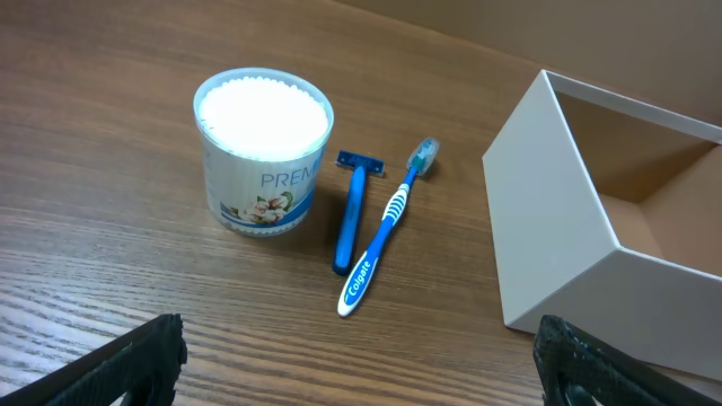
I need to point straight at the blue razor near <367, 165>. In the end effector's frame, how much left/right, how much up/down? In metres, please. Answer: 0.004 m to the right, 0.036 m down
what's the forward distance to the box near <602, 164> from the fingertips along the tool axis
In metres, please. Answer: 0.267 m
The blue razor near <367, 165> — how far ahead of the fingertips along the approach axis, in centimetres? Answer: 22.6 cm
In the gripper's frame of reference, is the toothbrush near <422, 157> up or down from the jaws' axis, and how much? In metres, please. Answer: 0.032 m down
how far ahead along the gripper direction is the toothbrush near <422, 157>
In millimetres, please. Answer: 233 mm
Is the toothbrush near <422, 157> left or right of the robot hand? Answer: Right
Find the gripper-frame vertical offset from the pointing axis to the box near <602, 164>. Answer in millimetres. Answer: 49 mm down
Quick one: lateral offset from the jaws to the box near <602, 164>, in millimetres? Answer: 236 mm to the right
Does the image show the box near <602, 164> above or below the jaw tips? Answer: Above
